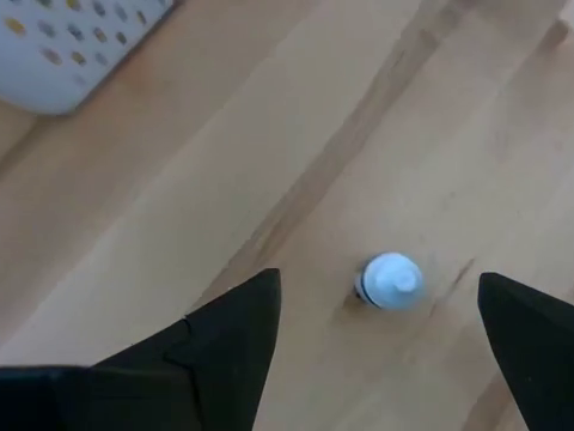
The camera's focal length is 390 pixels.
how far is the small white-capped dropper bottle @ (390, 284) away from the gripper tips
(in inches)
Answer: 0.1
